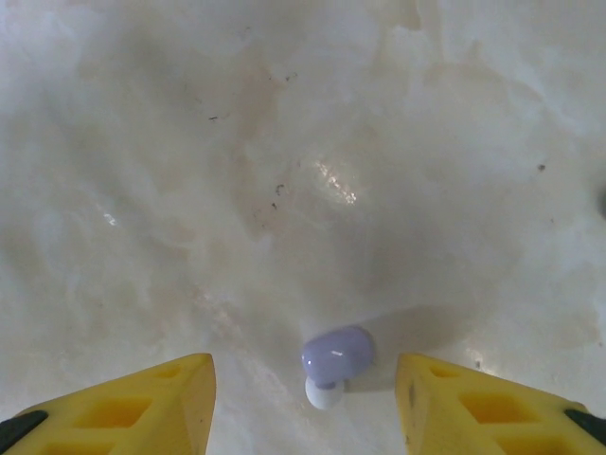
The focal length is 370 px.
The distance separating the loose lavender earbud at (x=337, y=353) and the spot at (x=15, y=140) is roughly 14.7 cm.
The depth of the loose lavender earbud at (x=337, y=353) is 12.2 cm.
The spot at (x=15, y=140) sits 14.4 cm from the camera.
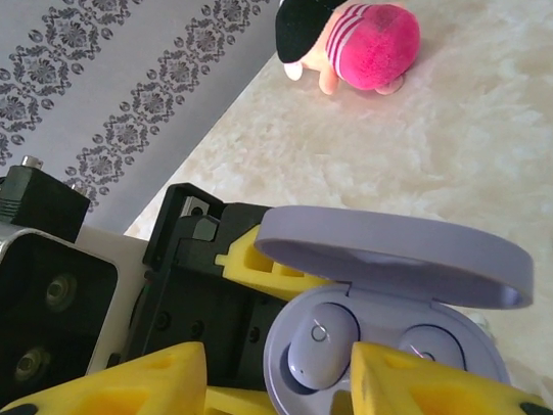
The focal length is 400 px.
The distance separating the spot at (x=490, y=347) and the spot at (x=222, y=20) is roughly 60.3 cm.
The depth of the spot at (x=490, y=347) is 8.8 cm.
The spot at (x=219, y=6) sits 57.9 cm from the camera.
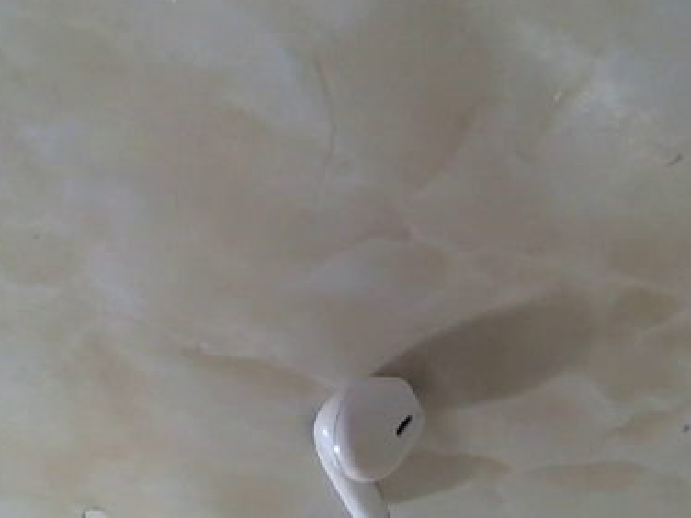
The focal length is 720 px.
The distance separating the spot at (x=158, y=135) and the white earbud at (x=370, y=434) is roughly 5.3 cm.
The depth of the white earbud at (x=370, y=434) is 10.8 cm.
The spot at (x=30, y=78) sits 9.2 cm from the camera.
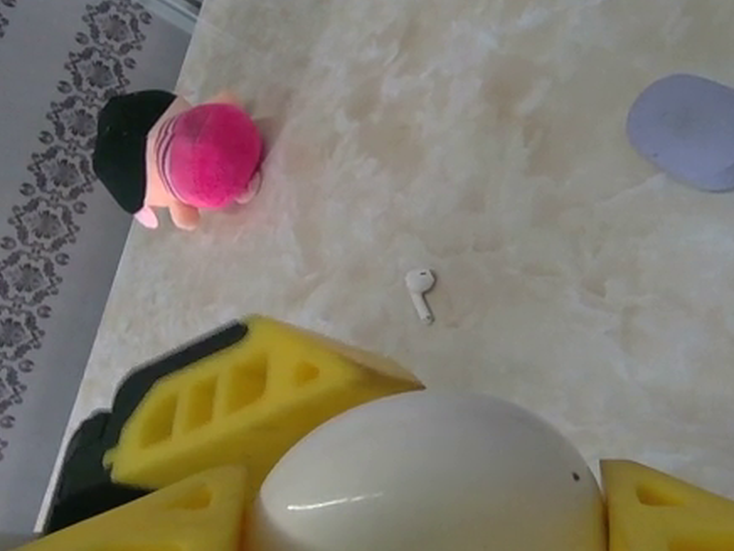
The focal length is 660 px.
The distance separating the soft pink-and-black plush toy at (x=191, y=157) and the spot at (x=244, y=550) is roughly 48.7 cm.
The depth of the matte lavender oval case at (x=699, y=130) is 26.2 cm.
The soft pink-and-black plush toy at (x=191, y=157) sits 53.1 cm from the camera.
